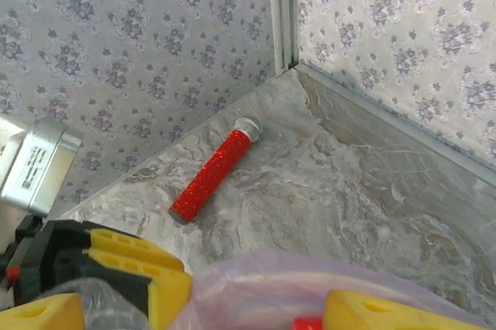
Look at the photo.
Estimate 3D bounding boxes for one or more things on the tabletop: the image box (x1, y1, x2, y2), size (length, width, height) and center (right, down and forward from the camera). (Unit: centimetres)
1. red glitter microphone: [169, 117, 262, 224]; [21.6, 4.0, 4.5]; [-5.1, 1.2, 61.4] cm

